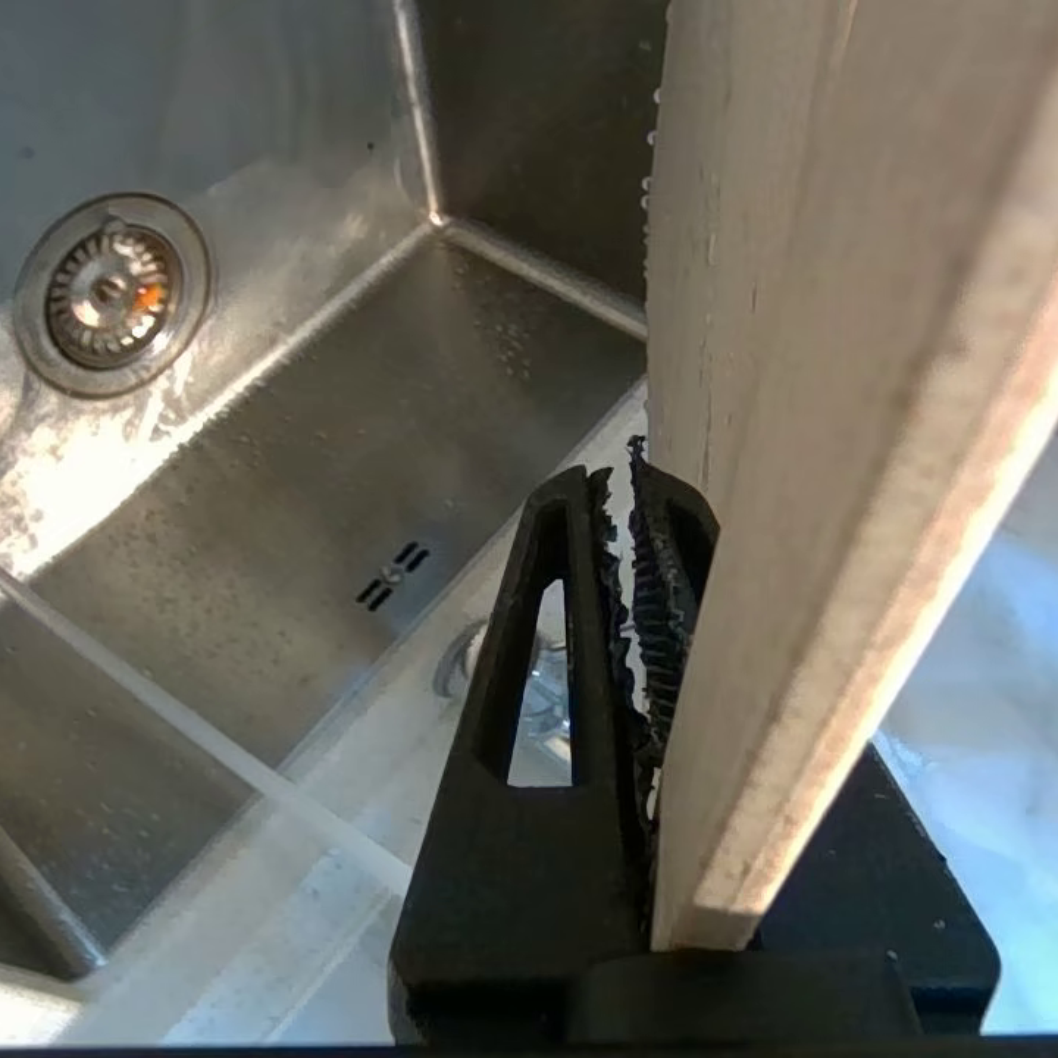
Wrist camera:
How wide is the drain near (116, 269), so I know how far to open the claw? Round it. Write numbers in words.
twelve centimetres
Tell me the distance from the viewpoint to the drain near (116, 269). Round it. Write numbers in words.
fifty centimetres
